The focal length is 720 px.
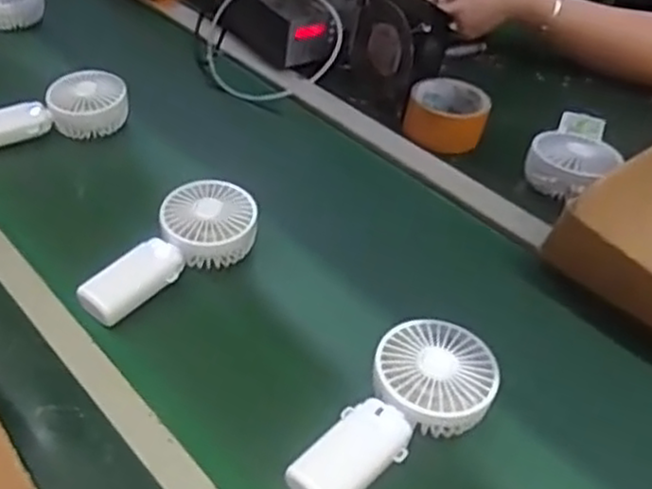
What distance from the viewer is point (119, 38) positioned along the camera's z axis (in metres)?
0.991

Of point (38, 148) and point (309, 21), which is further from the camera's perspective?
point (309, 21)

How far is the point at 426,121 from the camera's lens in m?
0.857

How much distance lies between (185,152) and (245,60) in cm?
17.5

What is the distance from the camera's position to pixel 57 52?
943 mm

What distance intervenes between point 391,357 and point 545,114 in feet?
1.554

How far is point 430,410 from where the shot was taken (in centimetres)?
53.2

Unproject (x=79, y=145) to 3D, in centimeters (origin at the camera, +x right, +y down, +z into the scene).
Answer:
(-27.4, -11.1, 77.6)

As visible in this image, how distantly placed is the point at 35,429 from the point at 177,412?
0.116 metres

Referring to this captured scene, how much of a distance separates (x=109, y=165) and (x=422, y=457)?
17.60 inches

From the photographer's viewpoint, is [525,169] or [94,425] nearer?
[94,425]

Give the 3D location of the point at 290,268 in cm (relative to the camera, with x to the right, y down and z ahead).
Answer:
(-3.5, 2.2, 68.0)

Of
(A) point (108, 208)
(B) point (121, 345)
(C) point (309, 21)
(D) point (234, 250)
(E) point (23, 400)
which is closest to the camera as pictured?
(E) point (23, 400)

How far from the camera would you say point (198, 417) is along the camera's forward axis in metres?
0.563

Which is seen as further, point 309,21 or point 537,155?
point 309,21

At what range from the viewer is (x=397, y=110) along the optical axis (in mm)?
886

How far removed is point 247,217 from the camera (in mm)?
655

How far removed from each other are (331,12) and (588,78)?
347 mm

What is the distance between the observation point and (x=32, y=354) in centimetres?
53.3

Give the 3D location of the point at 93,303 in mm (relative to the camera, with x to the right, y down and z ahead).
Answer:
(-193, 49, 578)

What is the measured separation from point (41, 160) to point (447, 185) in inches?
17.20

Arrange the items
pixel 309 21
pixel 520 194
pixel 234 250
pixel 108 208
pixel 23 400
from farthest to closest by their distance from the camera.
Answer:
pixel 309 21 → pixel 520 194 → pixel 108 208 → pixel 234 250 → pixel 23 400

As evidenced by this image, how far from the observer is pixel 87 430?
1.628 ft
